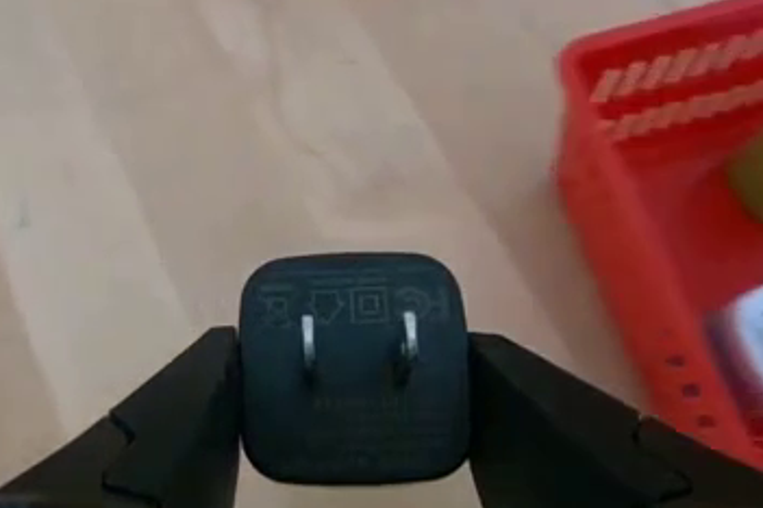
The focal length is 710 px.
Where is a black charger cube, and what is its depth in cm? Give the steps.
Location: (355, 370)
Opposite edges: (354, 255), (354, 485)
Size in pixels = 485 - 255 = 230 px
Physical size ≈ 3.0 cm
Distance from the camera = focal length · physical size / size in pixels = 710 · 3.0 / 230 = 9.3 cm
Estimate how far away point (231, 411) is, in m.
0.087
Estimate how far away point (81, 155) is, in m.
0.230
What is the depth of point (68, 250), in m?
0.220
